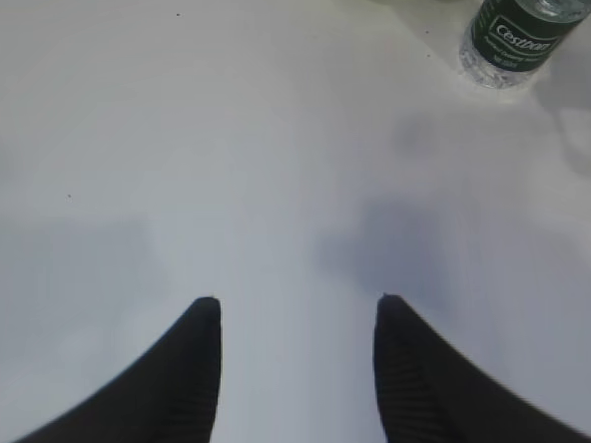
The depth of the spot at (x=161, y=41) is 36.0 cm.
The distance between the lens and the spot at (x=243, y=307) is 31.0 cm.
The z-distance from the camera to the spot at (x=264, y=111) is 34.8 cm.
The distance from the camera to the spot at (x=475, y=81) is 35.9 cm.
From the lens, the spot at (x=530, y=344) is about 31.1 cm away.
